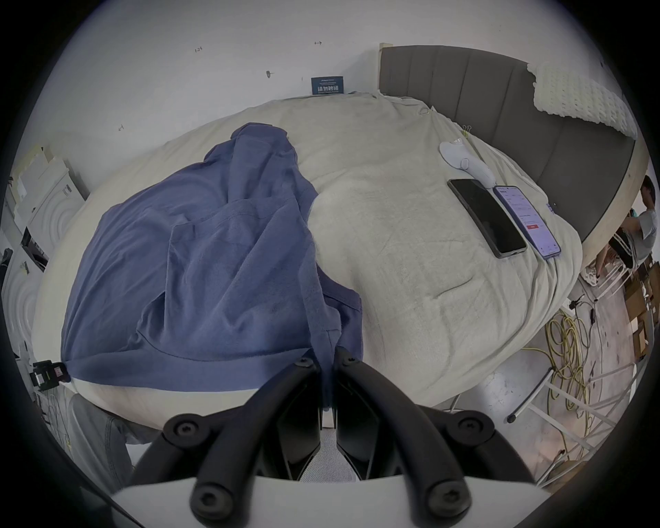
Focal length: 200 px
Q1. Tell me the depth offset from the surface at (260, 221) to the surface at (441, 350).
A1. About -52 millimeters

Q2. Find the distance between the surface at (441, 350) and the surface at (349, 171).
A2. About 267 millimeters

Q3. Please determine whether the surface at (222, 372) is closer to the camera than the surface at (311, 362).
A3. Nope

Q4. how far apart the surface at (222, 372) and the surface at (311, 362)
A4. About 111 millimeters

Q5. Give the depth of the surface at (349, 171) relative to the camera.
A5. About 279 millimeters

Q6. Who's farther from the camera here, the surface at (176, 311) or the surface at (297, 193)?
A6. The surface at (297, 193)

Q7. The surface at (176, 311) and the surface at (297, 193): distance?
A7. About 203 millimeters

